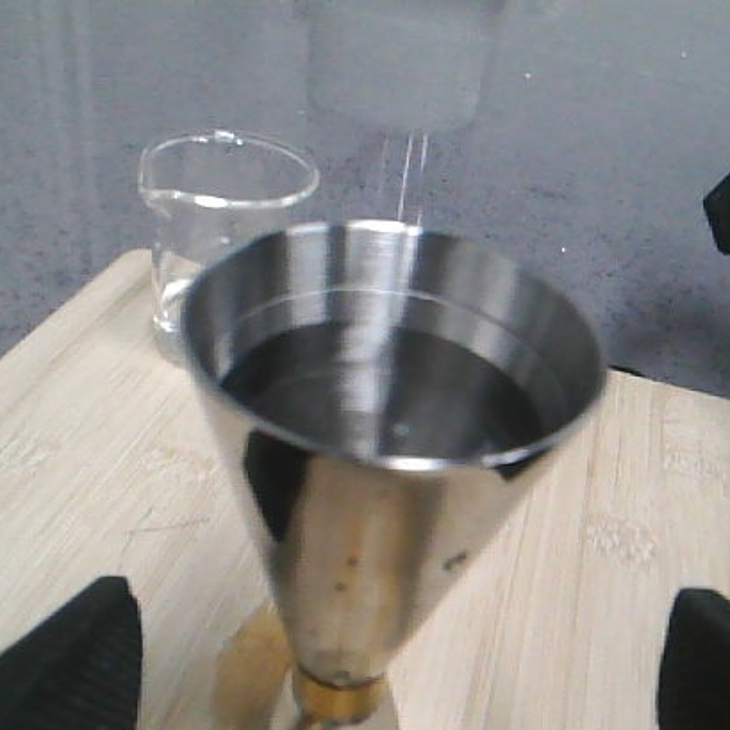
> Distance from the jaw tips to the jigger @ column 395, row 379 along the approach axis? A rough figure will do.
16mm
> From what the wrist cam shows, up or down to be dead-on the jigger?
Up
